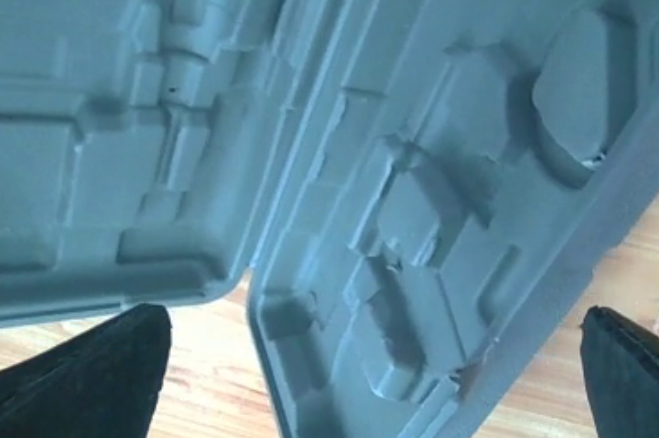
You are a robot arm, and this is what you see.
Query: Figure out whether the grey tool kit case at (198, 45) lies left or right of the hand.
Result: Left.
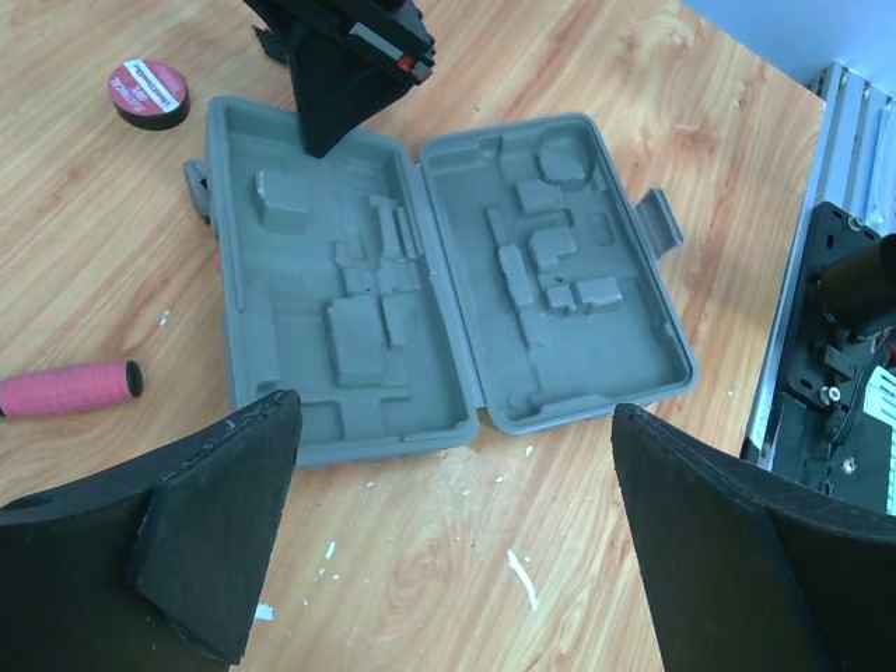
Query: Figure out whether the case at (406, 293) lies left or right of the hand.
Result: Left.
